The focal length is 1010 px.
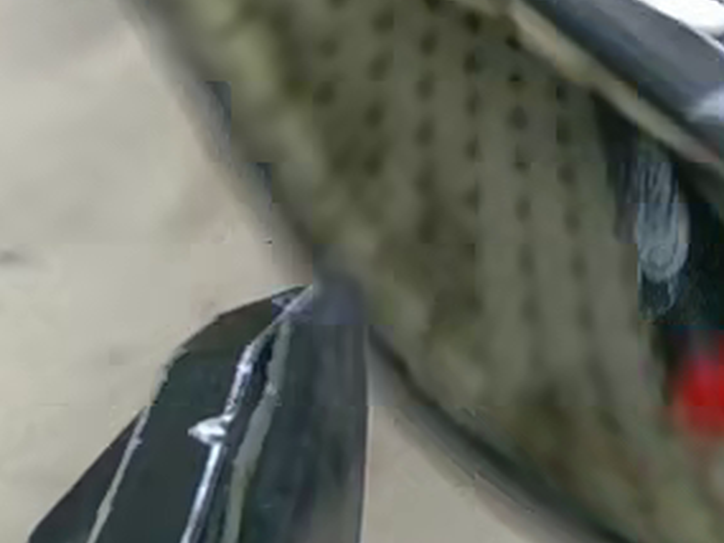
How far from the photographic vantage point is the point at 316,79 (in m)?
0.151

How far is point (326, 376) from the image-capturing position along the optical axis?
3.16 inches

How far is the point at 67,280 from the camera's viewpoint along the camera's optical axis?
0.611 ft

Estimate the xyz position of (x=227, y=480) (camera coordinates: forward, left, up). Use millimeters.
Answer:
(67, 8, -13)

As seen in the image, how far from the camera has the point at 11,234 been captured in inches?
7.45

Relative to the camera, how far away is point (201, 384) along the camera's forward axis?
7.5cm

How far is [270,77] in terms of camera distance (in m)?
0.151

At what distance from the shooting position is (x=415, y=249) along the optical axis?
0.497 feet

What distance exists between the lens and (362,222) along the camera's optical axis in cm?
15.4

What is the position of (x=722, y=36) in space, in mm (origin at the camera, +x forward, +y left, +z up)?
(115, -43, 28)

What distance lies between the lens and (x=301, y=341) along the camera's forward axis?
0.081 m

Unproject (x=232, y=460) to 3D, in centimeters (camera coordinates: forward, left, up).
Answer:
(6.8, 0.8, -1.2)
